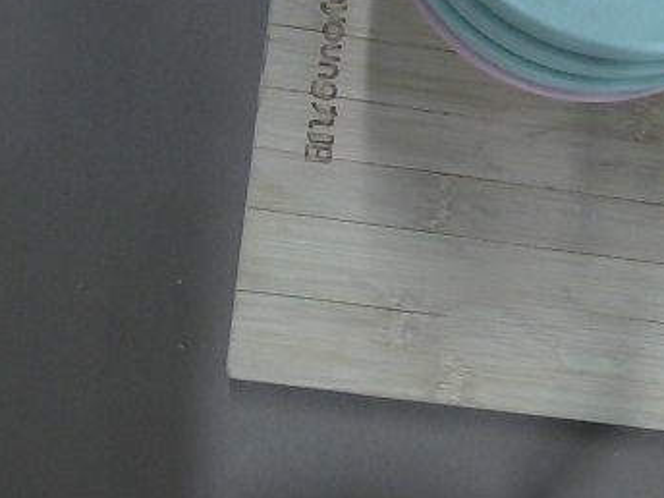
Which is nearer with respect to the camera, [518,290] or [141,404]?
[518,290]

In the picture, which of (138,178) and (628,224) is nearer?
(628,224)

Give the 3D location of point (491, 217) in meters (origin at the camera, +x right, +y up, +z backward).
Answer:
(0.059, 0.012, -0.330)

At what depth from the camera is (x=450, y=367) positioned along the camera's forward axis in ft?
1.09

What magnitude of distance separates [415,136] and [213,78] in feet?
0.27

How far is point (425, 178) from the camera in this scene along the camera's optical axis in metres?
0.33

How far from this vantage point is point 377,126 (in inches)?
13.00

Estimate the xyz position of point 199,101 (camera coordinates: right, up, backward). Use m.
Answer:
(-0.050, 0.056, -0.349)

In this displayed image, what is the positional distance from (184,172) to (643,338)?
7.35 inches

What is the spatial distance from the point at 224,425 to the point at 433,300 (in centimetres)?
9.6

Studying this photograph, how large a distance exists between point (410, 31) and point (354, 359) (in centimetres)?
12.3

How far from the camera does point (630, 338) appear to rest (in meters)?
0.33

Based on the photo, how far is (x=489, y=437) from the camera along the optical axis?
0.35 m

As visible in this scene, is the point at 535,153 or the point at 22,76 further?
the point at 22,76

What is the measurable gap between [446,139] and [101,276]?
142mm

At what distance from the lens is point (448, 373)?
0.33 metres

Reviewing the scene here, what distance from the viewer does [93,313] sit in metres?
0.35

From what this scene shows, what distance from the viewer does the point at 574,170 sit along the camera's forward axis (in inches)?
12.94

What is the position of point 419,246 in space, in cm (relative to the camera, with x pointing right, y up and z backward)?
(3.3, 0.1, -33.1)

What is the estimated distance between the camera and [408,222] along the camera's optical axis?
0.33m
